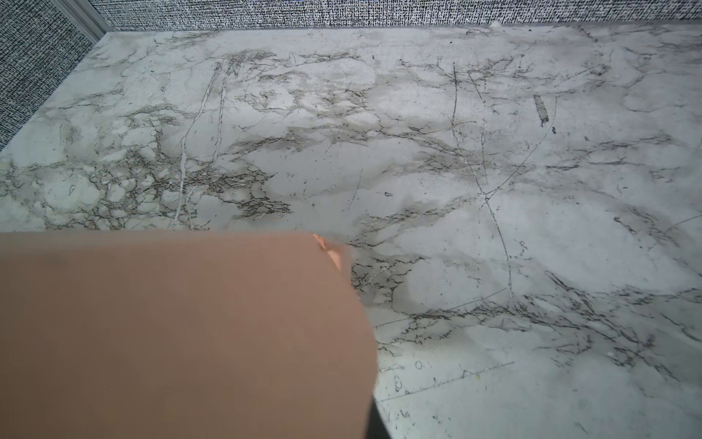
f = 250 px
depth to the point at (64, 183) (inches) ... 14.6
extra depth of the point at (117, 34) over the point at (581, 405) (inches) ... 14.6
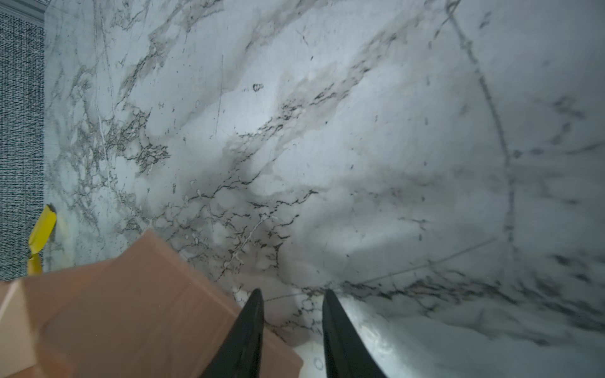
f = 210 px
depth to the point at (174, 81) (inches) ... 7.7
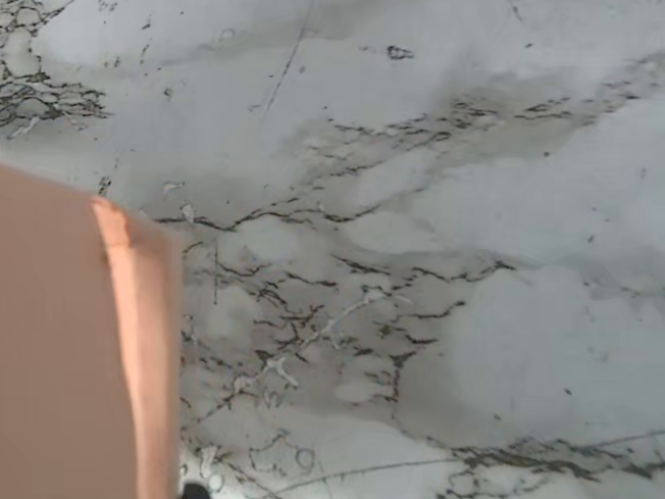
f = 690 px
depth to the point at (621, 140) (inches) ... 9.2
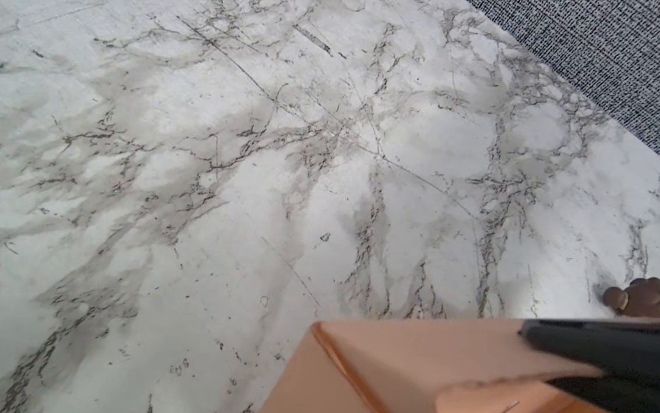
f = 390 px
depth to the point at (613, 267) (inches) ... 14.8
